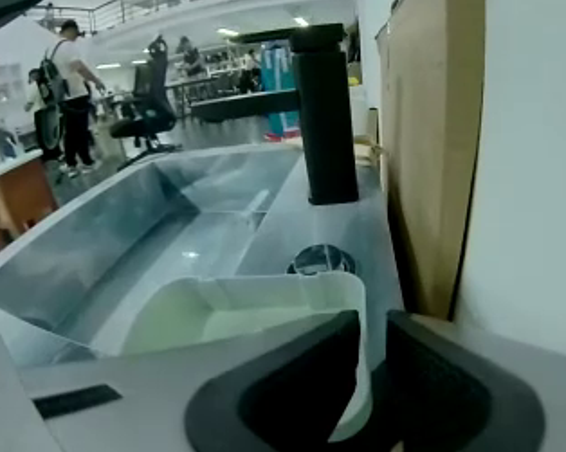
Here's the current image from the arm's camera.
Input: Could you estimate how far the sink at 134,229 is from the camera? Measure in m. Digits only.
Output: 0.559
Input: Work out which of the faucet at 327,114 and the point at 255,198 is closer to the camera.
Output: faucet at 327,114
Input: please estimate depth for the point at 446,191
Measure in m. Digits only.
Output: 0.119
Input: Estimate the distance that separates the sink at 134,229 and the faucet at 327,114. Measure in m. Digits only.
Output: 0.481
Input: Would the point at 374,213 be more than 0.5 metres from the camera in this shot? True or false?
Output: false
Input: Going by depth from the camera, is the point at 328,33 the nearer one relative to the point at 238,0? True or false?
Output: true
